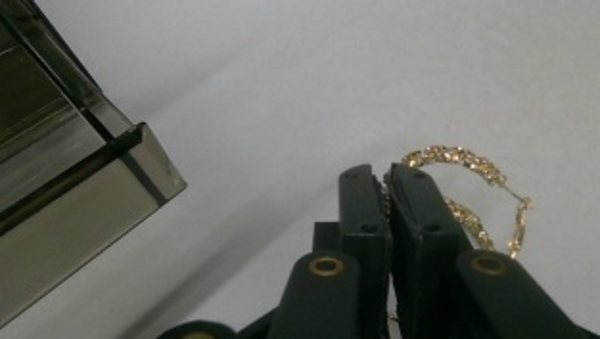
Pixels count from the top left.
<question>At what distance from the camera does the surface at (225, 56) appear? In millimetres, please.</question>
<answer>164 millimetres.</answer>
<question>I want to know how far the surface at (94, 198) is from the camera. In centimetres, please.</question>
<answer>7.9 centimetres.</answer>
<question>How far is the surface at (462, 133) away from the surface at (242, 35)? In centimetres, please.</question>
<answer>9.4 centimetres.</answer>
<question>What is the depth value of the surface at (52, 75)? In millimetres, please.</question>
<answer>115 millimetres.</answer>
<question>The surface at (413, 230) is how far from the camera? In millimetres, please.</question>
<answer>76 millimetres.</answer>
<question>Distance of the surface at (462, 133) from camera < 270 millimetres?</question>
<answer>Yes.</answer>
